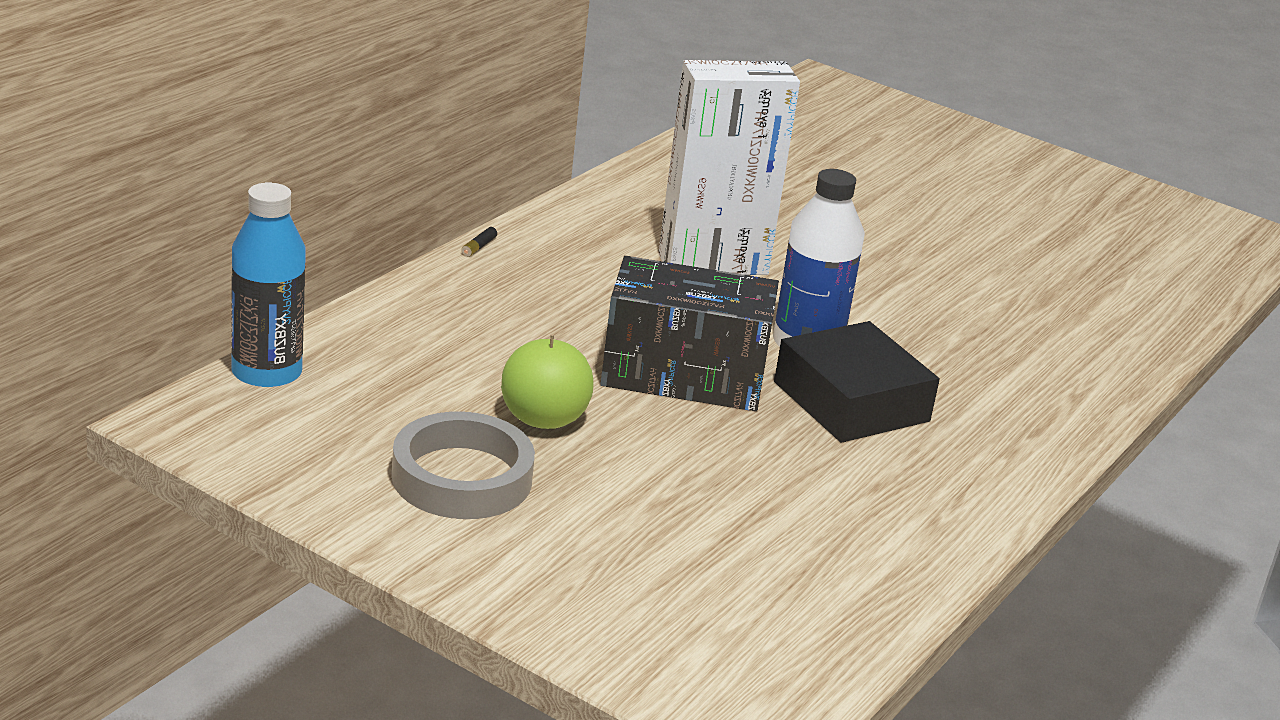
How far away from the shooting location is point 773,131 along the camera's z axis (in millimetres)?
1627

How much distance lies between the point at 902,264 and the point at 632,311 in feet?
1.190

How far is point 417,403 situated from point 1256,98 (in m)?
2.868

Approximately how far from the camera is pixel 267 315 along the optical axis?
142.9cm

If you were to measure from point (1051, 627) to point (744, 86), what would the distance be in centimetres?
100.7

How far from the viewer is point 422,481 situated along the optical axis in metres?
1.337

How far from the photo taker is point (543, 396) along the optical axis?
1.415m

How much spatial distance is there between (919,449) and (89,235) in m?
0.770

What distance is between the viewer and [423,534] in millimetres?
1325

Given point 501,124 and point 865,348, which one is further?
point 501,124

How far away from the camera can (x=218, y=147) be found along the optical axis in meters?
1.853

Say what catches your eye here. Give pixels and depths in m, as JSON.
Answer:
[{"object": "box", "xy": [728, 164], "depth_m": 1.634}]

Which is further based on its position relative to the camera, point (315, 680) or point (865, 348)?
point (315, 680)

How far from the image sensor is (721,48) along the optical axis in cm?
382.6

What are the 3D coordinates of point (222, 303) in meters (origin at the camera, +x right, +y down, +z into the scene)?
(-0.411, -0.056, 1.944)

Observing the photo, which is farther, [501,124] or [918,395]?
[501,124]

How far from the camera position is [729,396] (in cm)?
150.2

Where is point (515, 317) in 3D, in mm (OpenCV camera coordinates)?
(-100, -34, 1589)
